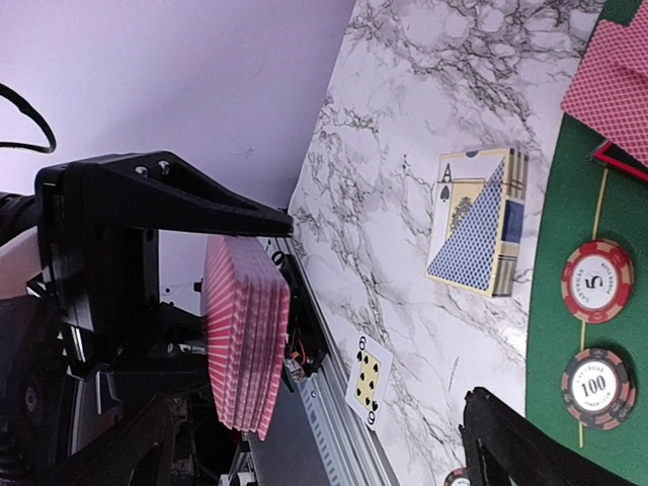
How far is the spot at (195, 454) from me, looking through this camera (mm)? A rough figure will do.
About 2375 mm.
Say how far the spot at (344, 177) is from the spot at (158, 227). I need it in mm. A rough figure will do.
About 326 mm.
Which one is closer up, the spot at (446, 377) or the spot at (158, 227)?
The spot at (158, 227).
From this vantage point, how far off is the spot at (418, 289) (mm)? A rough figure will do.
About 278 mm.
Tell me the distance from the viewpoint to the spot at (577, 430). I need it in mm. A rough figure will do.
About 130 mm.
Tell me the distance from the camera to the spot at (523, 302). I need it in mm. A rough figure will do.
About 183 mm.
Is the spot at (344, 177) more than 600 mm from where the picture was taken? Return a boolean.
False
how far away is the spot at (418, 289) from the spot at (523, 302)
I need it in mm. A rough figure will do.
About 103 mm.
